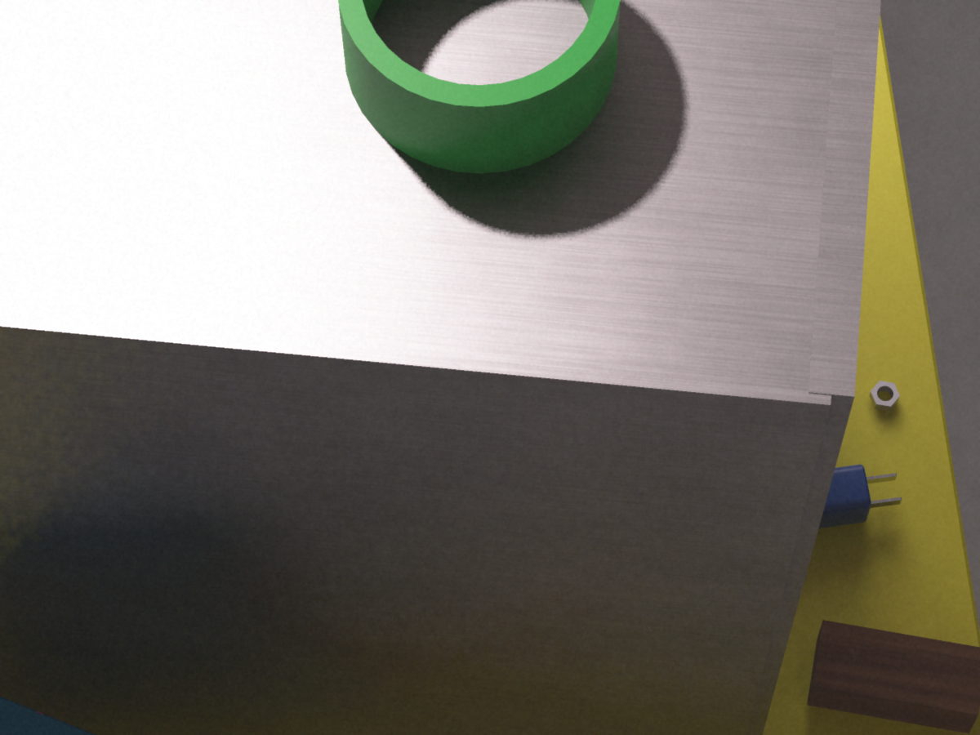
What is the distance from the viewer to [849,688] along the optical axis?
1484mm

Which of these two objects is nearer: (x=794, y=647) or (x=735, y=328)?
(x=735, y=328)

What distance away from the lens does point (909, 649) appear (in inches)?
58.69

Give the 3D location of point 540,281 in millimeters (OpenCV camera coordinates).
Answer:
(16, -28, 1011)

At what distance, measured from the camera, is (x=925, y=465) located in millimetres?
1561

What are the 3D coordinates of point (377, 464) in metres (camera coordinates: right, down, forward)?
(-0.039, 0.034, 1.088)

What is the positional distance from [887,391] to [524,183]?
588 mm

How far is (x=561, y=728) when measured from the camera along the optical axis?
1.38 metres

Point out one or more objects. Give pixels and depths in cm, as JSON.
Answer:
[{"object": "block", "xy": [896, 677], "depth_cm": 148.6}]

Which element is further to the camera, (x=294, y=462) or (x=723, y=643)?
(x=723, y=643)

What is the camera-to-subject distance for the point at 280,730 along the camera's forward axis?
142.8 centimetres

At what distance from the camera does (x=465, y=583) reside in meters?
1.20

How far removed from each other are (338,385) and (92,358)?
8.1cm

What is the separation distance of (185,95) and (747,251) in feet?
0.64

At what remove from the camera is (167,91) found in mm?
1038

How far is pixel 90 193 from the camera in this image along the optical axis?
1.02m

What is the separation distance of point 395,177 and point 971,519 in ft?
4.32

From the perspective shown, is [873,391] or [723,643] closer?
[723,643]
